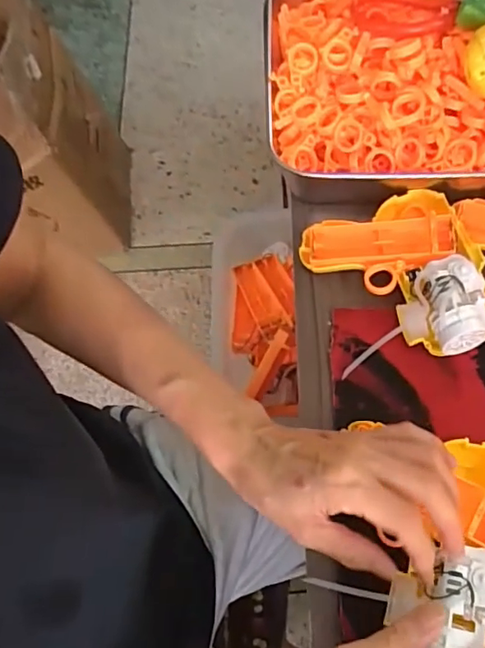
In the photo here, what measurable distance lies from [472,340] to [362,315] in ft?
0.29

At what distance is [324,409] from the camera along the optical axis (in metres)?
0.39

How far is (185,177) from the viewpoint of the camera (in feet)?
4.69

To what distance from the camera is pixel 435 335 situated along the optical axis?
0.37m

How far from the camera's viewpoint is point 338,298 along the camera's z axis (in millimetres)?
426

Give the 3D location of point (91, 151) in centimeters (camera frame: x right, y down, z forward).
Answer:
(-29.6, -34.9, 128.9)

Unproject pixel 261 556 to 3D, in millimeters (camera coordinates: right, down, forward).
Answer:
(22, 221, 489)

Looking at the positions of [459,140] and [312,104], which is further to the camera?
[312,104]

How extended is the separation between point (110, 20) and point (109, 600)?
5.645ft

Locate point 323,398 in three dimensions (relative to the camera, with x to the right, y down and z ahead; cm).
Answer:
(6.3, 5.7, 39.1)

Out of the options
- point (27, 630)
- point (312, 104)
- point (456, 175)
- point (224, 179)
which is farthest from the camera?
point (224, 179)

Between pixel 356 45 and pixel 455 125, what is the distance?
103 mm

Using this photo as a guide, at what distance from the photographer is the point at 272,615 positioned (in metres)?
0.52

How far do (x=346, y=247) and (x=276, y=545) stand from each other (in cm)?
28.4

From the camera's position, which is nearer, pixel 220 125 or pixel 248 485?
pixel 248 485

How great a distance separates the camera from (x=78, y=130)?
1.24 meters

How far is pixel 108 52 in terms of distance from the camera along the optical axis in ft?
5.38

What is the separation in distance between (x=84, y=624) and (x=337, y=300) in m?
0.28

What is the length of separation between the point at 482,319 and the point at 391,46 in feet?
0.74

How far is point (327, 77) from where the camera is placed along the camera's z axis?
17.87 inches

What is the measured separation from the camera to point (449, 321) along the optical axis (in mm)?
359

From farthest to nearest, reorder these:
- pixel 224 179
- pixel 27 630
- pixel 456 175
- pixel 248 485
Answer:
1. pixel 224 179
2. pixel 456 175
3. pixel 248 485
4. pixel 27 630

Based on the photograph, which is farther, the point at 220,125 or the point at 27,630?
the point at 220,125
